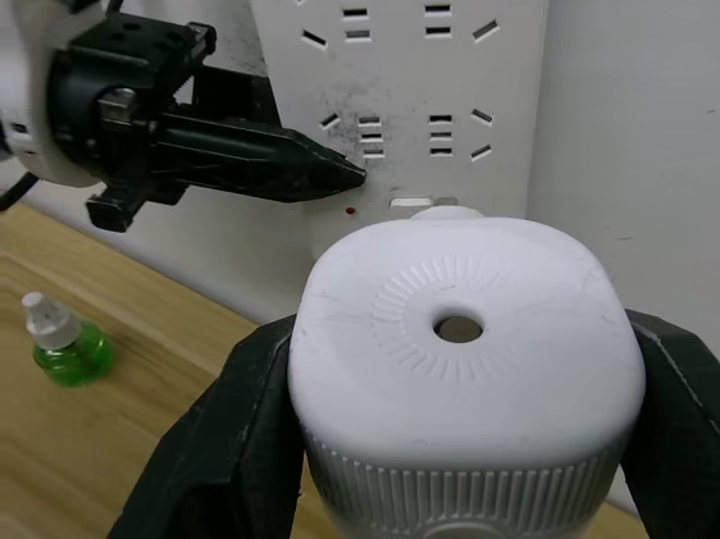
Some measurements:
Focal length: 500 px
Input: Is the white cap at <53, 324> or the white mosquito repellent heater the nearer one? Return JSON.
Output: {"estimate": "white mosquito repellent heater"}
Input: I'd like to know the distance between the white cap at <53, 324> and the white mosquito repellent heater at <468, 362>. In inches, please. No need to be exact. Return JSON.
Output: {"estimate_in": 13}
